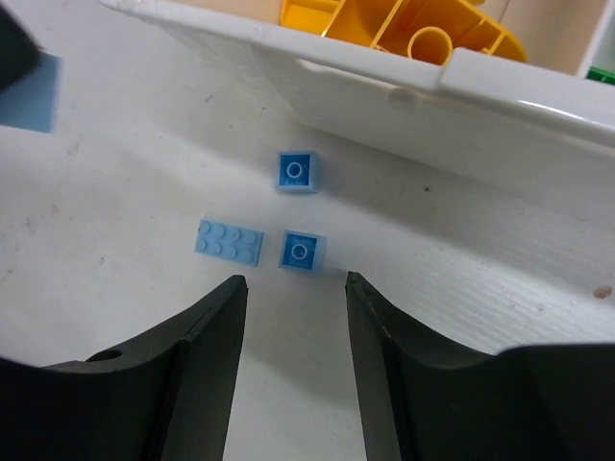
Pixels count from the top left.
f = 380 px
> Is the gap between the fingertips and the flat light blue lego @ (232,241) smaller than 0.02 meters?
No.
